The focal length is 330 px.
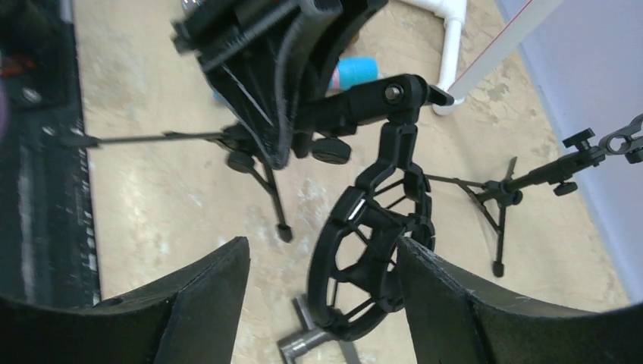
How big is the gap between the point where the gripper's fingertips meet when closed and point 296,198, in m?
0.300

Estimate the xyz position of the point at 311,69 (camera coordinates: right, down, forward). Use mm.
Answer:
(-10, -68, 191)

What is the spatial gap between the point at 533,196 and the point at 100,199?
0.614m

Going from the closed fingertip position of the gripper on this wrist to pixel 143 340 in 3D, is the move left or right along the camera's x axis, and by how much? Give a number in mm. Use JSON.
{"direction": "left", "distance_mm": 32}

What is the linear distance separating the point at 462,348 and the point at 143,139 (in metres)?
0.453

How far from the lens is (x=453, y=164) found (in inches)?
19.84

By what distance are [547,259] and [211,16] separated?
0.545 meters

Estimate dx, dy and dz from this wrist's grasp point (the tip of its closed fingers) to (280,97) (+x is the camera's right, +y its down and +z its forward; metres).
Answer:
(-0.024, -0.074, 0.030)

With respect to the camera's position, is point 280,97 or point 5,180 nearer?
point 280,97

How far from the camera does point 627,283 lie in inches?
20.16

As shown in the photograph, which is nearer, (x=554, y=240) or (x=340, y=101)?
(x=340, y=101)

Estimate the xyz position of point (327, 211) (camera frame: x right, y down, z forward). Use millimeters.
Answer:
(0, 33, 448)

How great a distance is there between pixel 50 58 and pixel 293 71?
0.443 metres

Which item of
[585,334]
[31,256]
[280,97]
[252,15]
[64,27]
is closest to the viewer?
[585,334]

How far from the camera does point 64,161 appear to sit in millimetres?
401

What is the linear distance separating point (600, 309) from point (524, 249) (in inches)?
5.64

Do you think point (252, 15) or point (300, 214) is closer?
point (252, 15)

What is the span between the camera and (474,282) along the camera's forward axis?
0.090 m

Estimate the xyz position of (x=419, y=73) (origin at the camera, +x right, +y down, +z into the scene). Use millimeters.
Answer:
(151, -186, 539)

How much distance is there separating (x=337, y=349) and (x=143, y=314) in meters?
0.387

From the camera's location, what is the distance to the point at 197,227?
412 mm

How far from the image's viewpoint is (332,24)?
16.9 centimetres

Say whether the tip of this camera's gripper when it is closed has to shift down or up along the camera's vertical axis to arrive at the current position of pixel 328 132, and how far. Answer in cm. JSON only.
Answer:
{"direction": "up", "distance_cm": 5.6}

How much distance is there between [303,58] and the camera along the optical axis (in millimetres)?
164

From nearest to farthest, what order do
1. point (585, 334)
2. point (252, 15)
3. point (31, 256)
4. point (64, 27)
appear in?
point (585, 334), point (252, 15), point (31, 256), point (64, 27)

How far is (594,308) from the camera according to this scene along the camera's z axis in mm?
482

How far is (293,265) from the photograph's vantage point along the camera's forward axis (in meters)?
0.421
